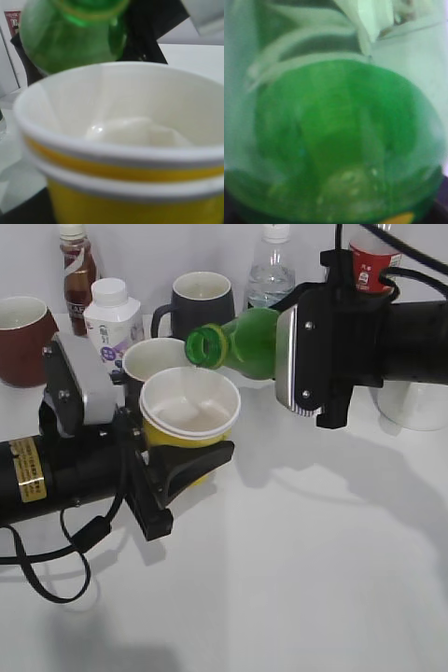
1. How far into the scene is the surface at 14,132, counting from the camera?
33.8 cm
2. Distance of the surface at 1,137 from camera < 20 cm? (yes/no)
no
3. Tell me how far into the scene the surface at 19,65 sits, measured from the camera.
49.1 cm
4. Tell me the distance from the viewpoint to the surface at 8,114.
39.0 cm
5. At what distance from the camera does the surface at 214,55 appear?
54.7 cm
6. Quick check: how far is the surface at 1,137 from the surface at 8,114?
7.7 cm
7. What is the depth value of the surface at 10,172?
26.7 cm
